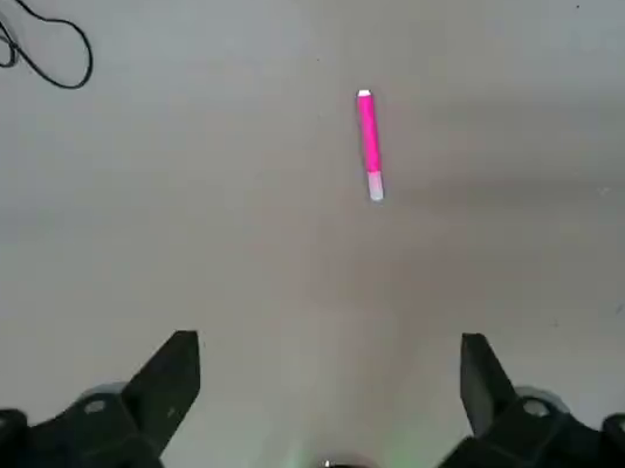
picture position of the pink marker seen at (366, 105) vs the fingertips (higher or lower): higher
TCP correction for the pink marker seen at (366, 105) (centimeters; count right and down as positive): [1.3, -10.4]
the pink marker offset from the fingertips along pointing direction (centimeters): 38.9
